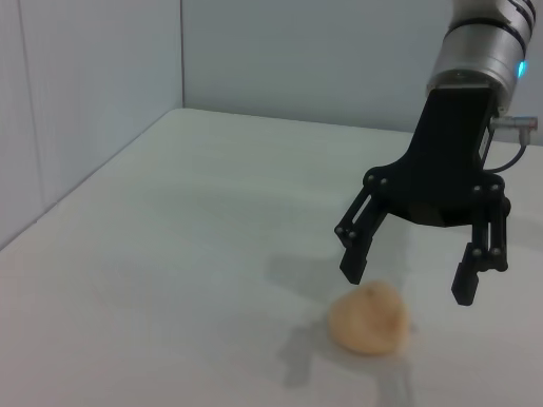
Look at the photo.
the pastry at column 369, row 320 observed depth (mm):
501
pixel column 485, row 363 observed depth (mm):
497
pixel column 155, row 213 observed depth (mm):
679
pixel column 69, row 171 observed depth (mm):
689
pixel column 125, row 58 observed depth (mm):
775
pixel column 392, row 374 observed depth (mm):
479
